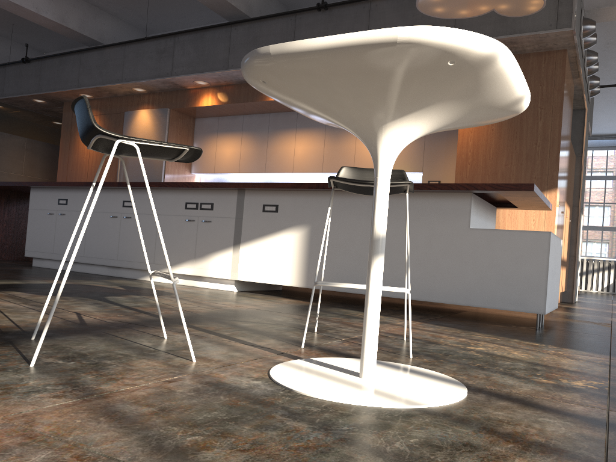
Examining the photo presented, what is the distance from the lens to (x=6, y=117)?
977cm

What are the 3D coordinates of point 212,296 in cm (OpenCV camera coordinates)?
(-93, 42, 416)

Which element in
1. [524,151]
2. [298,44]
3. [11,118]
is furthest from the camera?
[11,118]

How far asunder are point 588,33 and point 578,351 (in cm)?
438

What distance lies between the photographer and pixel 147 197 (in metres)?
5.30

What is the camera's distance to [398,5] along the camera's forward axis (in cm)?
592

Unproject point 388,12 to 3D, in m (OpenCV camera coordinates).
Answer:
(0.64, -2.58, 5.97)

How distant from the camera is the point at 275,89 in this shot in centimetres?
163

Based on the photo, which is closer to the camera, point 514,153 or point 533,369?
point 533,369

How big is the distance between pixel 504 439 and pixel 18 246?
7557 millimetres

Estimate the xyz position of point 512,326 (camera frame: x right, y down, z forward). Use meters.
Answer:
(1.25, 0.57, 3.66)

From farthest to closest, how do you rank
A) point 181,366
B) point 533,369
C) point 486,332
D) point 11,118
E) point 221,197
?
point 11,118
point 221,197
point 486,332
point 533,369
point 181,366

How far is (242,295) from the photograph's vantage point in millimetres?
4483

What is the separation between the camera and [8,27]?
9423 millimetres

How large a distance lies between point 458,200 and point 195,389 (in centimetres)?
282

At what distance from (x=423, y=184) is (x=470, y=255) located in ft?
2.01

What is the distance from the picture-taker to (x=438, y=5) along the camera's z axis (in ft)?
15.3

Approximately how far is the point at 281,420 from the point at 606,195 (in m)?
14.4

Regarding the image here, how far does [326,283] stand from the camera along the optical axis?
88.9 inches

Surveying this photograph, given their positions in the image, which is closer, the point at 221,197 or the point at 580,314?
the point at 221,197

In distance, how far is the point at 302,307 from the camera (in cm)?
382

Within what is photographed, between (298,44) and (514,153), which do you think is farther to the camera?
(514,153)

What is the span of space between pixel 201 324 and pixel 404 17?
459 centimetres
